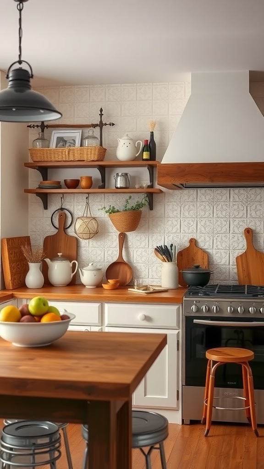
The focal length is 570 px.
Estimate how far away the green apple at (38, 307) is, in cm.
237.1
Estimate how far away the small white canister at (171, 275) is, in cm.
453.1
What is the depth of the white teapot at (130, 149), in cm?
459.0
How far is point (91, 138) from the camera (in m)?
4.656
